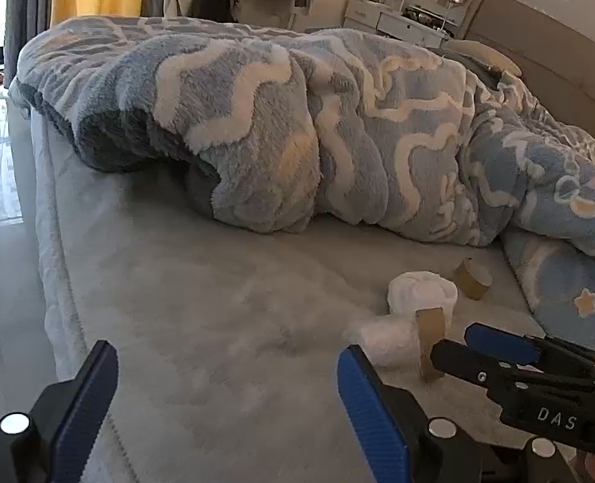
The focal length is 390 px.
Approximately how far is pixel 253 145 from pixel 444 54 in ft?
5.462

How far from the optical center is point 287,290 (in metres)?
0.294

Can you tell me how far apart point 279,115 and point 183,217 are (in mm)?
125

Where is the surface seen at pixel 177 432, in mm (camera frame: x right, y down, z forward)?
(-61, 104, 183)

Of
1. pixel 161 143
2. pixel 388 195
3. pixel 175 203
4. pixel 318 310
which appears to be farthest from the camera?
pixel 388 195

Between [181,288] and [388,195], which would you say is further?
[388,195]

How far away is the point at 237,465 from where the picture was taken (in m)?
0.176

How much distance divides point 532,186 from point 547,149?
54 mm

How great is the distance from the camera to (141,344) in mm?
219

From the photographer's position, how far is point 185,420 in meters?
0.189

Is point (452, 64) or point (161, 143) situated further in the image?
point (452, 64)

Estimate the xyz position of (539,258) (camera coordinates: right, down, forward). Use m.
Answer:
(0.320, 0.019, 0.432)

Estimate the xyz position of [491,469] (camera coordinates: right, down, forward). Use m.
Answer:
(0.048, 0.051, 0.070)

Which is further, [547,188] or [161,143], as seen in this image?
[547,188]

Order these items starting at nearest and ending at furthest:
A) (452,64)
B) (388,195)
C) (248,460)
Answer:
(248,460)
(388,195)
(452,64)

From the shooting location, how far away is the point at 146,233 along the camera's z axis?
291 mm

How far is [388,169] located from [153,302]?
24.7cm

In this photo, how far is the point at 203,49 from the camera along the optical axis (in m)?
0.251

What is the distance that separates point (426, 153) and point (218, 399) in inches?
12.63

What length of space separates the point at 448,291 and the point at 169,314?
223 mm

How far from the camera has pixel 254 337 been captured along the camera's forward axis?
247 mm

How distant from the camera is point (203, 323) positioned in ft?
0.799

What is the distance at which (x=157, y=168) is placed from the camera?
1.204 ft
